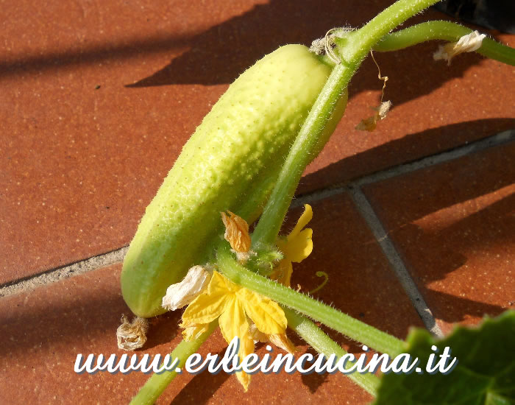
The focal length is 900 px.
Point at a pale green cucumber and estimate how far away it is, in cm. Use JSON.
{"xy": [223, 171], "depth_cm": 32.5}
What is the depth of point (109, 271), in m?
0.375
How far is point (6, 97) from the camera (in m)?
0.410
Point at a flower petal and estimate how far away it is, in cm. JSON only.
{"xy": [240, 330], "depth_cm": 30.0}
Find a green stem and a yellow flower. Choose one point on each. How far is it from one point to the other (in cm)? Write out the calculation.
Green stem: pixel (307, 305), depth ≈ 29.0 cm
Yellow flower: pixel (234, 316), depth ≈ 30.1 cm
Offset across the image ≈ 2.4 cm
Depth offset = 30.1 − 29.0 = 1.1 cm
Total distance = √(offset across the image² + depth offset²) = √(2.4² + 1.1²) = 2.6 cm
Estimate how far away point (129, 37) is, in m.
0.427
